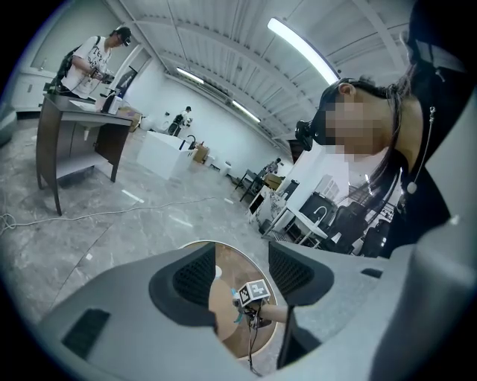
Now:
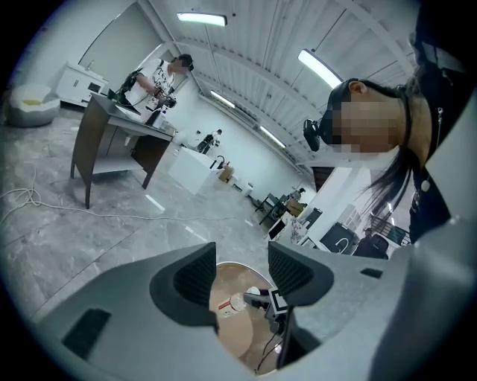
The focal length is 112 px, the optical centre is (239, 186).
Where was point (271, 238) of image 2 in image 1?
[252, 213]
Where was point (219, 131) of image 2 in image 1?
[188, 108]
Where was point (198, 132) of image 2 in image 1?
[167, 113]
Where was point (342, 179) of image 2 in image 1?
[317, 151]
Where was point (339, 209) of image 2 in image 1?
[316, 179]
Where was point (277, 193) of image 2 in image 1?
[255, 169]
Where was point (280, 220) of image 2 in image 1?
[259, 194]
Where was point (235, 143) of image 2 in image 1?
[207, 120]
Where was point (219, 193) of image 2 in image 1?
[196, 175]
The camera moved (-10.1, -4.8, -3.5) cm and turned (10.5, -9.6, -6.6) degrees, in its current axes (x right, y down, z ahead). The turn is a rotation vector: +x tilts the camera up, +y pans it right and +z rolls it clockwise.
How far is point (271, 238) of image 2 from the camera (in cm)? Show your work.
In image 1: (252, 213)
Lens distortion: small
Corrected for the turn = (252, 213) rotated by (-10.5, 9.6, 6.6) degrees = (268, 240)
Disparity in x = 268 − 271 = -3 px, too small to triangulate
Estimated depth ≈ 205.8 cm
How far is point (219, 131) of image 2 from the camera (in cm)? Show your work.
In image 1: (188, 108)
Lens distortion: too large to triangulate
Estimated depth ≈ 418.0 cm
